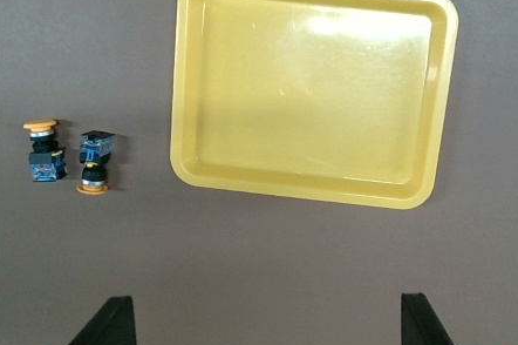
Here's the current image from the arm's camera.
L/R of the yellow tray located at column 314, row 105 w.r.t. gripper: right
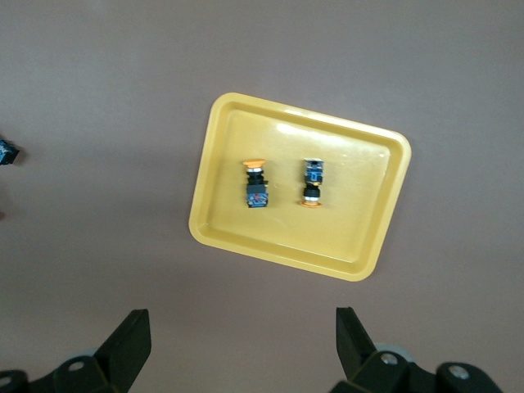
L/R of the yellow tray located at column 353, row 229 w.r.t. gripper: right
